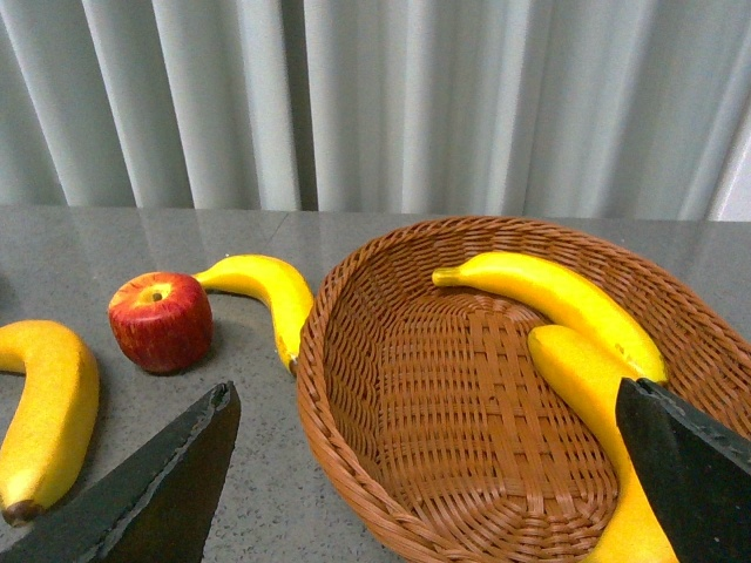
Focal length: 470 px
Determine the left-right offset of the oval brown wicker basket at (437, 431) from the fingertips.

right: 3 cm

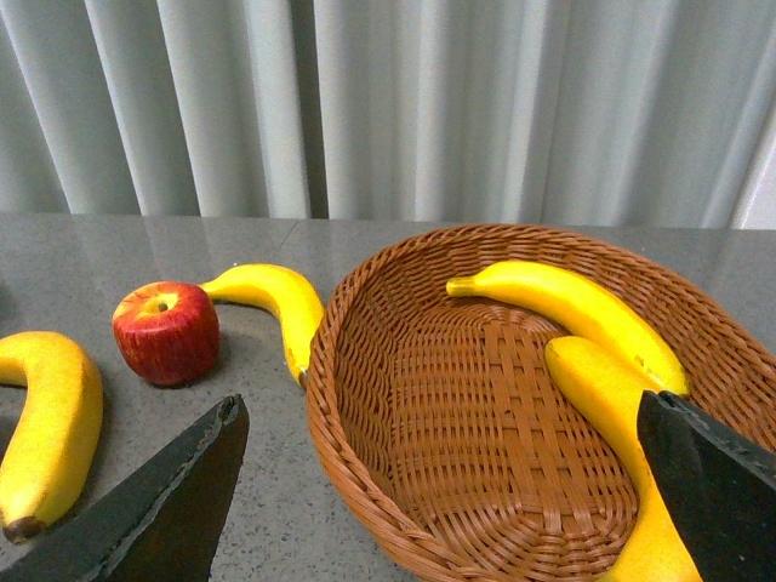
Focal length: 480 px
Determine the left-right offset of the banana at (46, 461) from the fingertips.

left: 19 cm

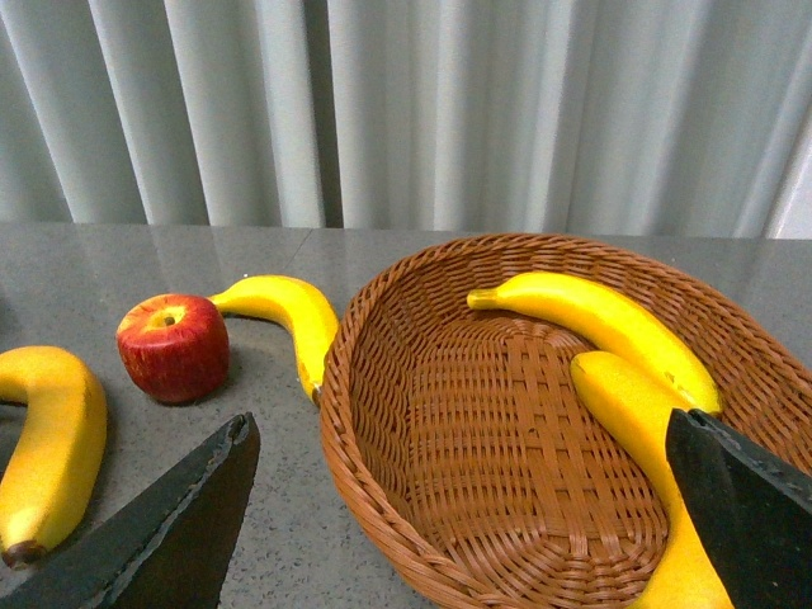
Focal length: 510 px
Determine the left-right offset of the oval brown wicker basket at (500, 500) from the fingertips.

right: 4 cm

